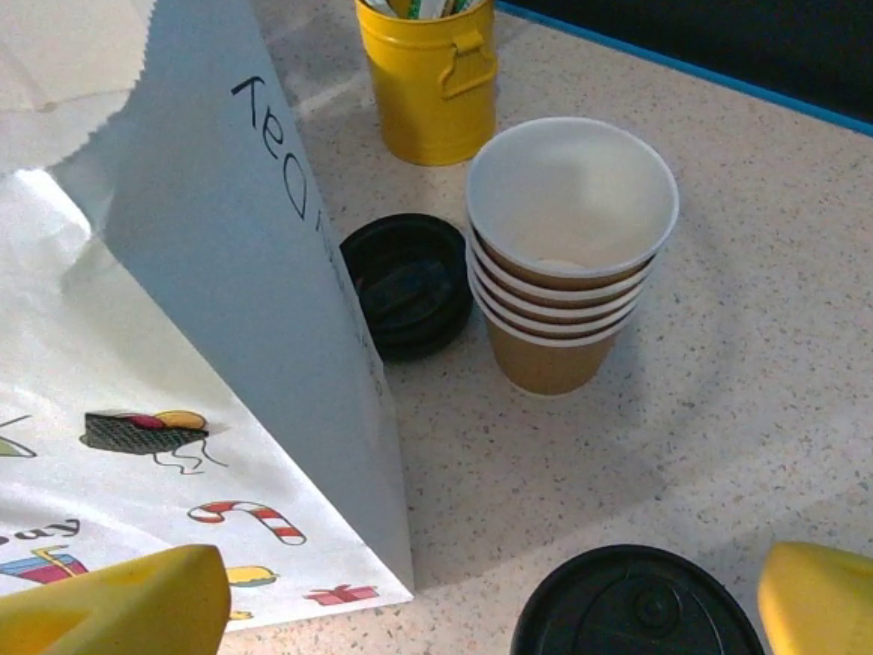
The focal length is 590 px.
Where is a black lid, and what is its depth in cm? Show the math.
Pixel: (628, 628)
Edge pixels: (517, 627), (752, 627)
Apparent size = 752 - 517 = 235 px
Actual size ~ 8.1 cm
Depth = focal length * actual size / apparent size = 590 * 8.1 / 235 = 20.3 cm
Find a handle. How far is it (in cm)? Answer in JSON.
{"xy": [469, 42], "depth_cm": 36.3}
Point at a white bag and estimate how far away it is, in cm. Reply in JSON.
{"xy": [196, 394], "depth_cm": 11.0}
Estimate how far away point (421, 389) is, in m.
0.358
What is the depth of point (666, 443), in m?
0.337
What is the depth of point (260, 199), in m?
0.133
